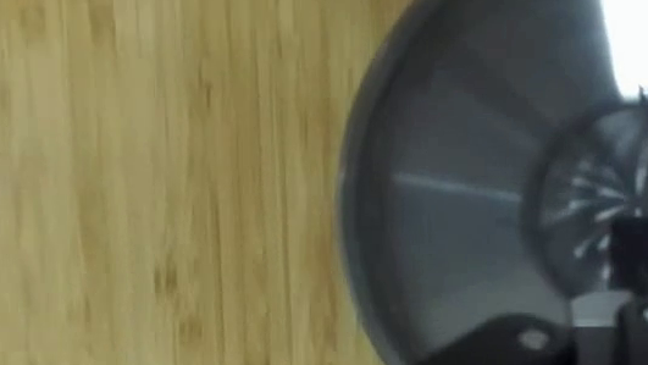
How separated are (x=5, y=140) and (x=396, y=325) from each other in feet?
0.67

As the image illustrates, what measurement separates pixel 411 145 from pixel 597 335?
0.06 metres

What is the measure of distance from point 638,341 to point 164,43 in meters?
0.23

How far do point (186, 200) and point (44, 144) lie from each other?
0.171 ft

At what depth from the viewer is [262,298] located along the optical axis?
1.053 feet

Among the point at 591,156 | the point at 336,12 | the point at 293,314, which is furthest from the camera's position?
the point at 293,314

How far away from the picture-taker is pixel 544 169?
0.17m

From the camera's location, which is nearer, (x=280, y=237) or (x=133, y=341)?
(x=280, y=237)

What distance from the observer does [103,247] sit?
333 mm

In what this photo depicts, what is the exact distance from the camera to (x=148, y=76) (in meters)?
0.32

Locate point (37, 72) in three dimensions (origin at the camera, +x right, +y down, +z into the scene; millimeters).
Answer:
(-94, -37, 328)

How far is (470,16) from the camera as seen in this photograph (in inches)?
6.53

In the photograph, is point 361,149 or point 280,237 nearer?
point 361,149

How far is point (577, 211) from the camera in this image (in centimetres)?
16.4

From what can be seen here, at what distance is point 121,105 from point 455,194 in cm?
18.0

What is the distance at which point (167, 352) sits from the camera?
334 mm

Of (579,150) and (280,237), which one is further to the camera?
(280,237)

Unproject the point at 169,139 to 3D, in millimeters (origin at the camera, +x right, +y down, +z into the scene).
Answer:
(-51, -15, 320)

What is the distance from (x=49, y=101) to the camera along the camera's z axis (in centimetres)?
32.9

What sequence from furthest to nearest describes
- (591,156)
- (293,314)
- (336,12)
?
(293,314) → (336,12) → (591,156)

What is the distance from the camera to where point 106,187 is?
0.33m

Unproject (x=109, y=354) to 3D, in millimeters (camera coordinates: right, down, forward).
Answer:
(-74, 61, 339)
